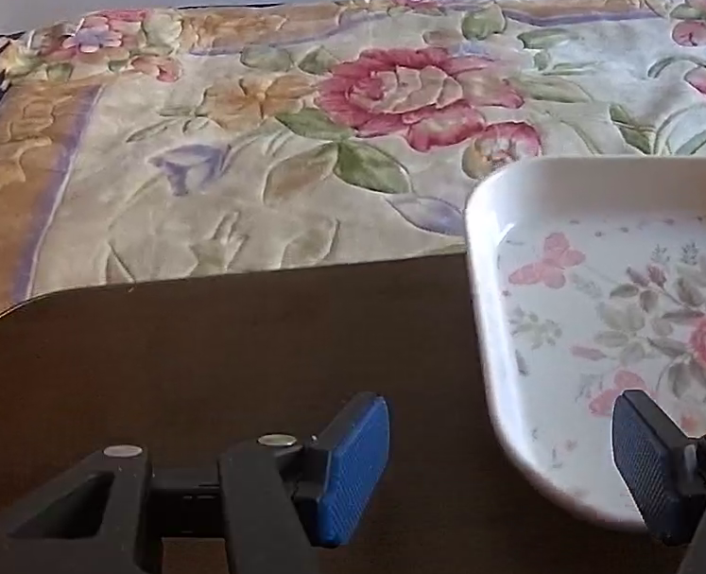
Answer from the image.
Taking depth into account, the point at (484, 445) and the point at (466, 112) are 70.4 centimeters apart.
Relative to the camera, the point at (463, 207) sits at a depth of 69.6 centimeters.
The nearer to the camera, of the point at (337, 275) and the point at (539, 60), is the point at (337, 275).
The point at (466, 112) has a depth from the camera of 83.1 centimeters.
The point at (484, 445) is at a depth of 18.2 centimeters.
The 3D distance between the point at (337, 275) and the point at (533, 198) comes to 6.9 centimeters.
